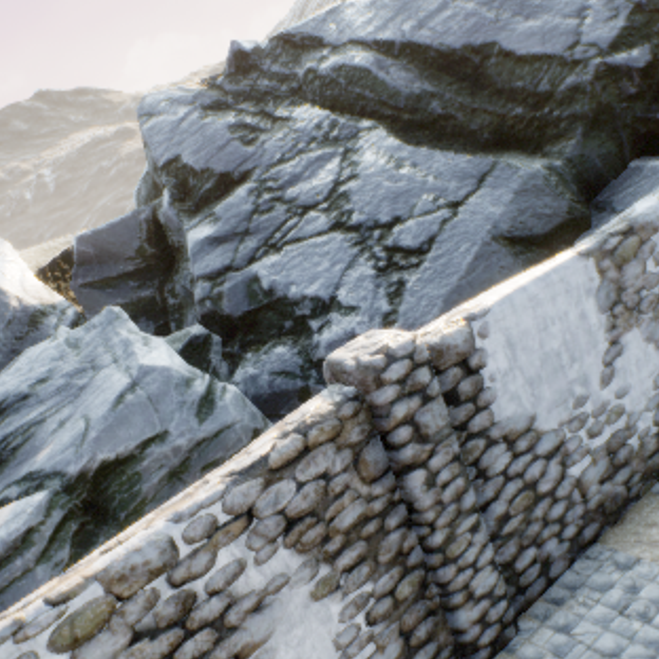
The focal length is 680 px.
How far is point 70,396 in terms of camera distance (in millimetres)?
9633

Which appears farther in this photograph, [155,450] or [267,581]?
[155,450]

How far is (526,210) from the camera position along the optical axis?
32.7 ft

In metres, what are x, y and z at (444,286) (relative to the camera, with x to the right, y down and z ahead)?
(1.51, -0.56, 9.20)

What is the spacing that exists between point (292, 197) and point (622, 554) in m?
7.82

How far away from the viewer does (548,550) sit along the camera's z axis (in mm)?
6955

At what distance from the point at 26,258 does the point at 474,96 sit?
12911 millimetres

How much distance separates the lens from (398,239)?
1024 centimetres

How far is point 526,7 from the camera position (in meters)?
12.6

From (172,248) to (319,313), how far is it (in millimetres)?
6649

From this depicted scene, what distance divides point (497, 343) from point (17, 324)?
1005 centimetres

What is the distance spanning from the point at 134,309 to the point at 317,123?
680 centimetres

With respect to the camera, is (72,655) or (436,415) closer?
(72,655)

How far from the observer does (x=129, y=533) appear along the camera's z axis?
4.72 m

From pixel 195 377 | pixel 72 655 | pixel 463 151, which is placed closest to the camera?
pixel 72 655

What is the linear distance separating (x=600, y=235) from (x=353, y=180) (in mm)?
4999

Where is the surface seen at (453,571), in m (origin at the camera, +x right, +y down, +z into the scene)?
(1.09, 2.17, 6.02)

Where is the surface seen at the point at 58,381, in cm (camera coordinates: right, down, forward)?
(-414, 80, 1001)

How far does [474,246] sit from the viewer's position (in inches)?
371

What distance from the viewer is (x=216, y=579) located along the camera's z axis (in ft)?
15.9

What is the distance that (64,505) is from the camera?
7.75 m

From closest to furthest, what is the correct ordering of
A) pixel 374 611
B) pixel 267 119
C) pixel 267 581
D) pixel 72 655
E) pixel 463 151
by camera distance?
pixel 72 655 → pixel 267 581 → pixel 374 611 → pixel 463 151 → pixel 267 119

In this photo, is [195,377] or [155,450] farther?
[195,377]
